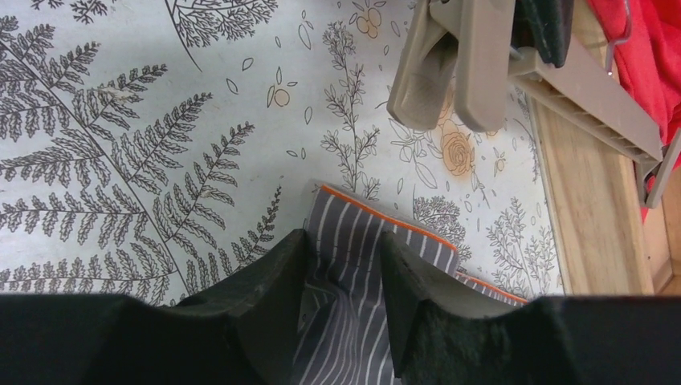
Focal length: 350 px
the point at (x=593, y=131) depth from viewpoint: 17.6 centimeters
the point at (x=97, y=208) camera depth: 11.6 centimeters
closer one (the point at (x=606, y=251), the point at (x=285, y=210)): The point at (x=285, y=210)
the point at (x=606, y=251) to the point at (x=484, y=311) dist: 23.9 centimeters
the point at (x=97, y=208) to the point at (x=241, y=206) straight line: 4.9 centimeters
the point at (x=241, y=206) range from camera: 14.2 centimeters
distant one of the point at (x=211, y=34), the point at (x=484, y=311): The point at (x=211, y=34)
